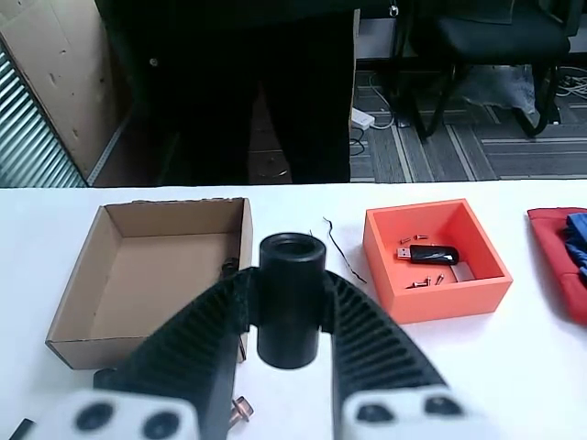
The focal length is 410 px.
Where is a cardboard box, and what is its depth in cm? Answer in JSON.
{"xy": [151, 256], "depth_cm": 43.1}
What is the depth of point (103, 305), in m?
0.39
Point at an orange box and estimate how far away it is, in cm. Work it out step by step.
Pixel: (449, 222)
Edge pixels: (430, 203), (444, 317)
Size in pixels = √((444 - 430)² + (317 - 203)²) = 115 px
Real size ≈ 10.8 cm
Distance = focal length · real size / size in pixels = 410 · 10.8 / 115 = 38.5 cm
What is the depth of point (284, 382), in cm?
33.7
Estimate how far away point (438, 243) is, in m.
0.43
